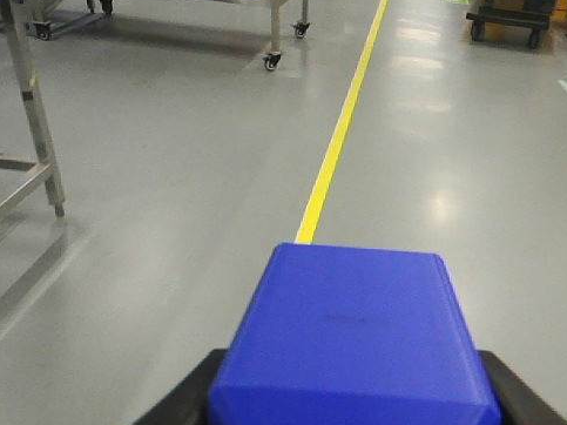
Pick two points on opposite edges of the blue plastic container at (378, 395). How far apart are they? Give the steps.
Physical size ≈ 4.7 cm
Edge pixels: (208, 395), (494, 395)
Size in the image = 494 - 208 = 286 px
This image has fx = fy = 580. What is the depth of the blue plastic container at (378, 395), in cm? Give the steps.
Distance = focal length · physical size / size in the image = 580 · 4.7 / 286 = 9.5 cm
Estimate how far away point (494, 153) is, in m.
2.644
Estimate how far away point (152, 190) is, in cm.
214.0
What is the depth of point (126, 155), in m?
2.352
